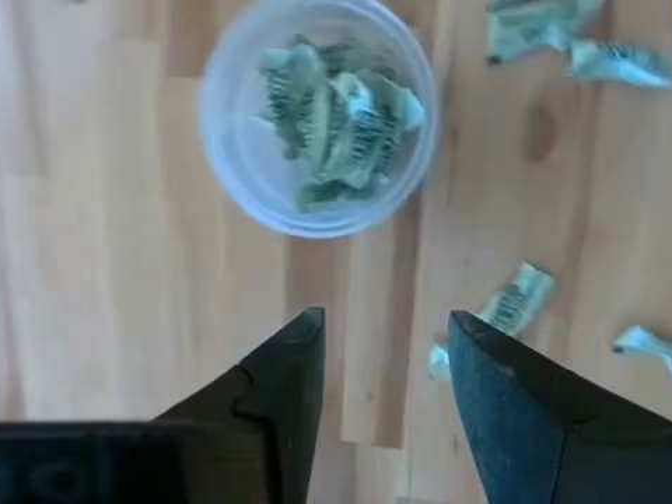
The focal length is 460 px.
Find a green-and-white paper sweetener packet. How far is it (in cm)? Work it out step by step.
Position in the image: (602, 60)
Edge pixels: (570, 59), (669, 68)
Span in pixels = √((669 − 570)² + (68 − 59)²) = 99 px
Actual span ≈ 5.4 cm
Distance = focal length × actual span ÷ span in pixels = 460 × 5.4 ÷ 99 = 25.1 cm
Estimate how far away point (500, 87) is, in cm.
26.1
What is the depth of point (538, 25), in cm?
24.8
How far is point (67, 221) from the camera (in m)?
0.321
